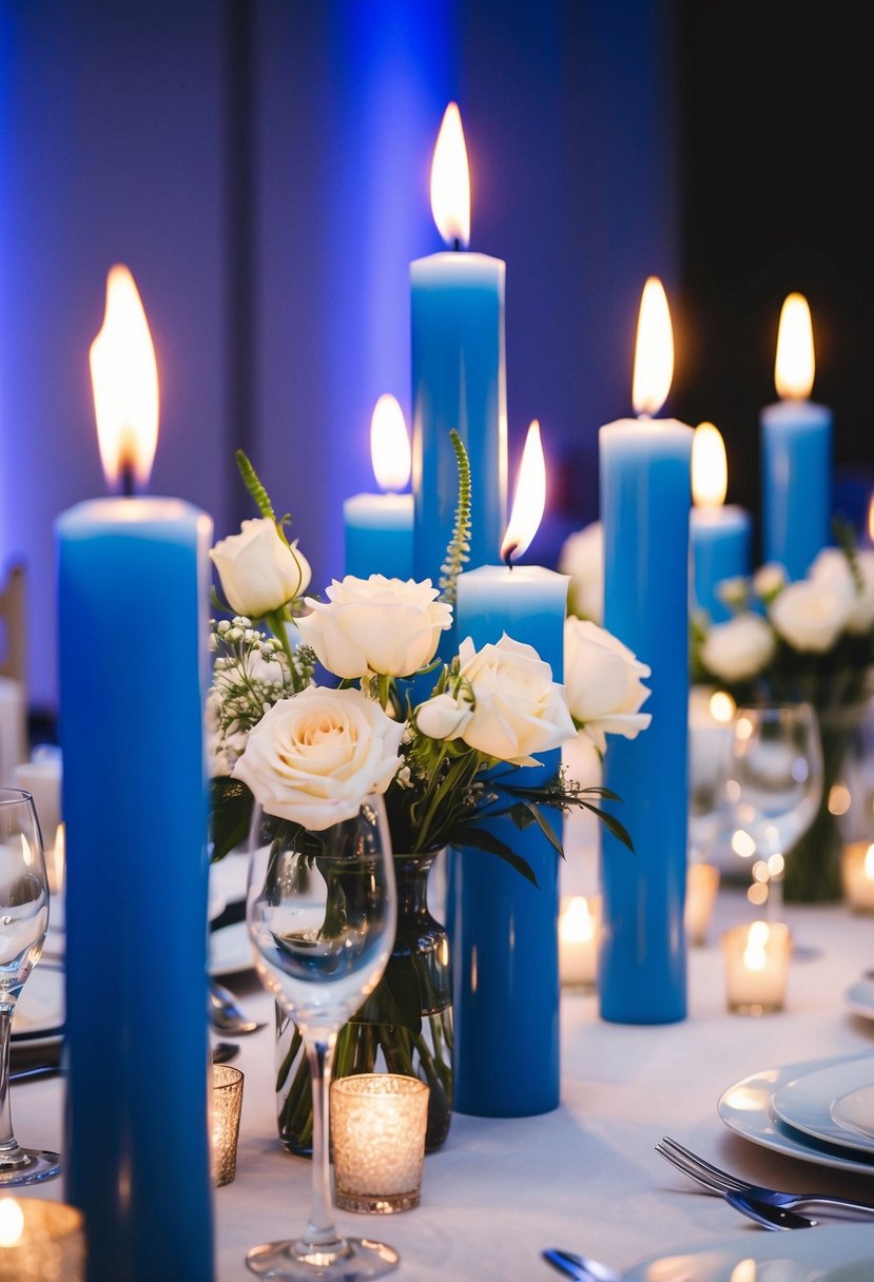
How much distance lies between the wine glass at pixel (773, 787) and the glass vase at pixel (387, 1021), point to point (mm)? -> approx. 557 mm
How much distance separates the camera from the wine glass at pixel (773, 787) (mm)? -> approx. 1605 mm
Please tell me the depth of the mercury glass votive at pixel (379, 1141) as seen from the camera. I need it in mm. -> approx. 1066 mm
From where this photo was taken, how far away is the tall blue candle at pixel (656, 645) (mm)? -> approx. 1409 mm
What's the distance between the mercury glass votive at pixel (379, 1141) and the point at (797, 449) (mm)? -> approx. 1045 mm
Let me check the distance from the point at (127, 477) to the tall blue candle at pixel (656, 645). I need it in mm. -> approx. 538 mm
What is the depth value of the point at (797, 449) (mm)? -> approx. 1967 mm
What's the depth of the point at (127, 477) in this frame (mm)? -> approx. 949 mm
